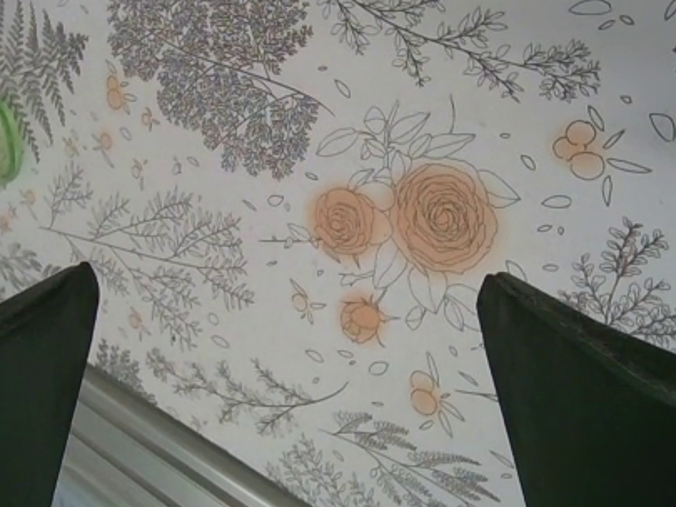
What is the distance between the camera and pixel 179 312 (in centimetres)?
32.4

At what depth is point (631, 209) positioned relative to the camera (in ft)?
0.64

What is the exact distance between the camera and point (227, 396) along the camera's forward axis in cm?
32.0

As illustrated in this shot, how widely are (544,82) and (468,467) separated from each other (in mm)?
141

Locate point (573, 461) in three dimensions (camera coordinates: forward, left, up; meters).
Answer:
(0.105, -0.036, -0.031)

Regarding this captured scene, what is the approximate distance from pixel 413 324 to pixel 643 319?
0.08m

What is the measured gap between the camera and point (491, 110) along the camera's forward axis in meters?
0.21

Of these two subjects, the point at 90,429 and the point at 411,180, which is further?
the point at 90,429

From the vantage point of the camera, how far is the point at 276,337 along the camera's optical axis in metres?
0.29

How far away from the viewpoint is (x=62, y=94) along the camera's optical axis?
13.21 inches

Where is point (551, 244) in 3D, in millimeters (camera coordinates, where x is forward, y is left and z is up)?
(210, -66, 3)

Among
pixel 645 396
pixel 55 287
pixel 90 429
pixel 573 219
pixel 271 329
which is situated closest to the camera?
pixel 645 396

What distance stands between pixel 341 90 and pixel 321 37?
0.02 metres

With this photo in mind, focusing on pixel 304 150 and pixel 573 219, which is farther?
pixel 304 150

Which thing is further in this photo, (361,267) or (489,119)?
(361,267)

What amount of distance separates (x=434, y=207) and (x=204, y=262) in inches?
4.84

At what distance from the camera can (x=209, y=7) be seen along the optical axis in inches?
10.34

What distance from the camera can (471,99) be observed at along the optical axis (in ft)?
0.69

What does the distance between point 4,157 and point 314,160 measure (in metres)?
0.22

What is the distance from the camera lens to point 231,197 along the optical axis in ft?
0.93

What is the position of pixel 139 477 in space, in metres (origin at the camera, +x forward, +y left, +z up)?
(0.386, 0.116, -0.130)

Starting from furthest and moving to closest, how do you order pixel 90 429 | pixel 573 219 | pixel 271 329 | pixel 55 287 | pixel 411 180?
pixel 90 429, pixel 271 329, pixel 411 180, pixel 573 219, pixel 55 287

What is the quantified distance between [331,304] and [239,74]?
3.98 inches
